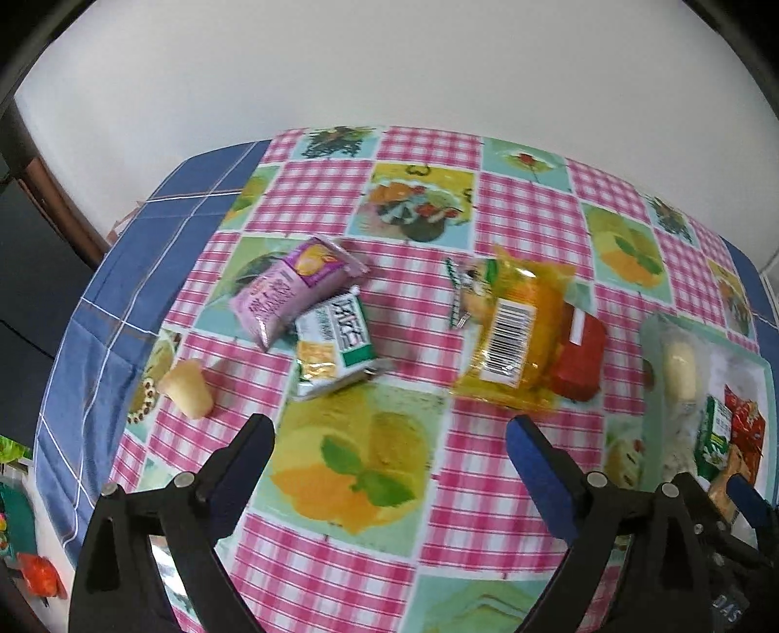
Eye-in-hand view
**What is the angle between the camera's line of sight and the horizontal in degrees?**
60

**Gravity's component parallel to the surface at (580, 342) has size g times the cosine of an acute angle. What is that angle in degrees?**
87

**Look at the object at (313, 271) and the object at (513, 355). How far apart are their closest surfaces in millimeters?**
95

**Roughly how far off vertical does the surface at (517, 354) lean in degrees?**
62

